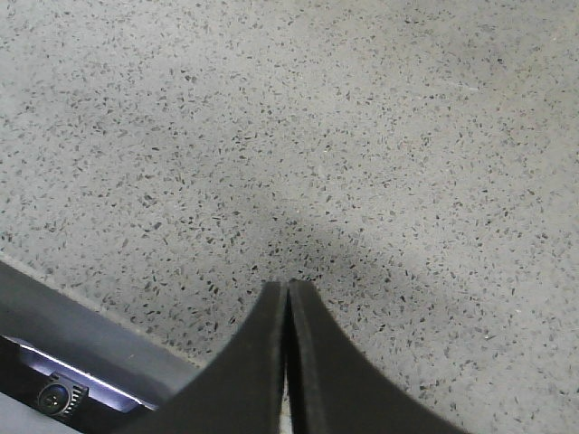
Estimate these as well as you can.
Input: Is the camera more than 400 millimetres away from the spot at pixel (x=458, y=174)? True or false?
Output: False
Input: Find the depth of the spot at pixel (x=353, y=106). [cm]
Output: About 24.0 centimetres
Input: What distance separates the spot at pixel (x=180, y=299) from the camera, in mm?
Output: About 191 millimetres
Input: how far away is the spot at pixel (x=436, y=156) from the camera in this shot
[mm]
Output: About 236 millimetres
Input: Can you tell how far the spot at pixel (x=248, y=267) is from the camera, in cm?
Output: About 20.0 centimetres
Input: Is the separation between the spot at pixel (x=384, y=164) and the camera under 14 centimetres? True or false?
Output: False
